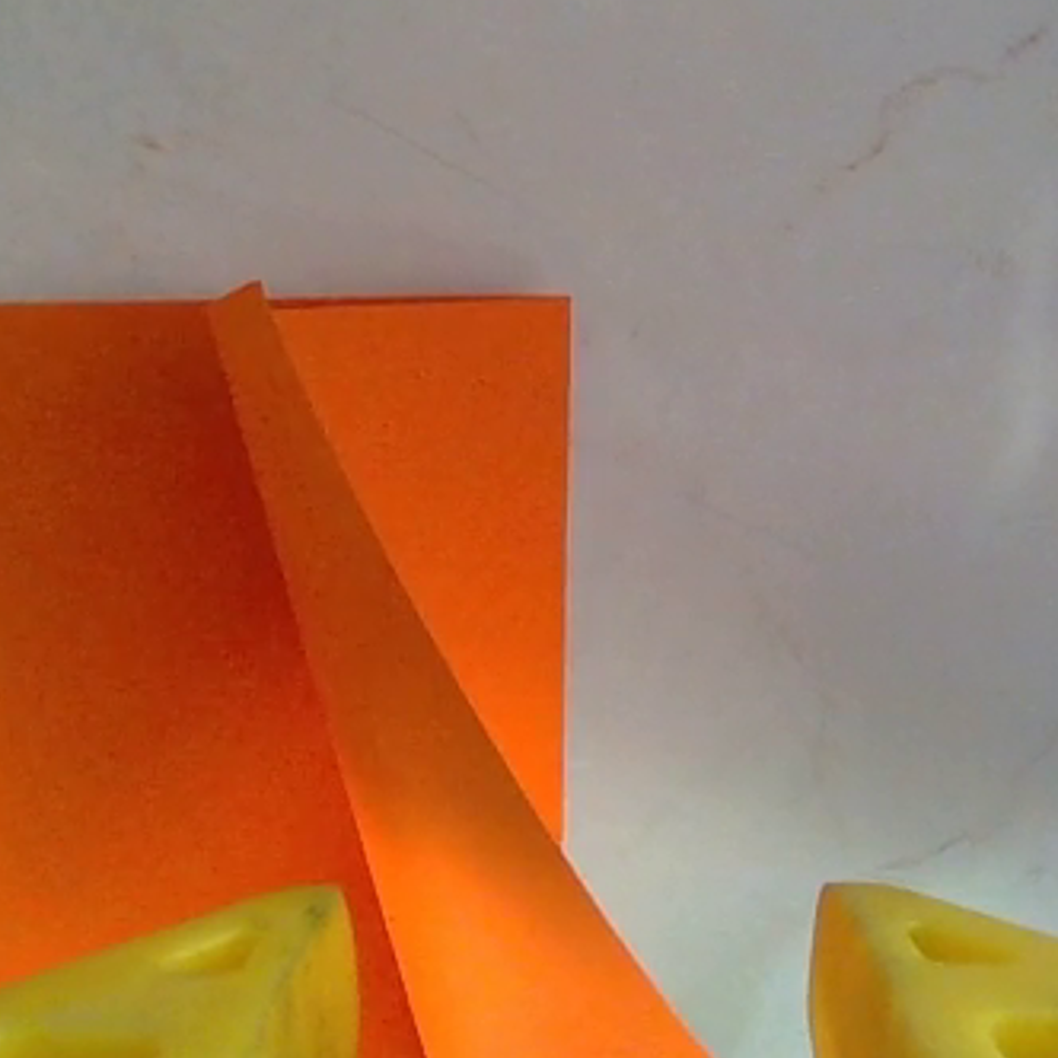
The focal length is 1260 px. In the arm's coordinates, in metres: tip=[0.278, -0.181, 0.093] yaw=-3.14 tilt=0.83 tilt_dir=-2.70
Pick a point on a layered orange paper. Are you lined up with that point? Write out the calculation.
Layered orange paper: at (195, 581)
Spot straight below the gripper: (129, 722)
Error right in the image: about 0.009 m
Error up in the image: about 0.016 m
Image right, in the arm's axes = (cos(yaw), sin(yaw)) = (cos(-3.14), sin(-3.14)) = (-1.000, -0.002)
Image up, in the arm's axes = (-sin(yaw), cos(yaw)) = (0.002, -1.000)
Move = error right * image right + error up * image up = 0.009 * (-1.000, -0.002) + 0.016 * (0.002, -1.000) = (-0.009, -0.016) m
New position = tip + move = (0.278, -0.181) + (-0.009, -0.016) = (0.269, -0.197) m
Length of the move = sqrt((-0.009)^2 + (-0.016)^2) = 0.018 m
Lined up (within 0.02 m)? 0.018 < 0.02, so yes
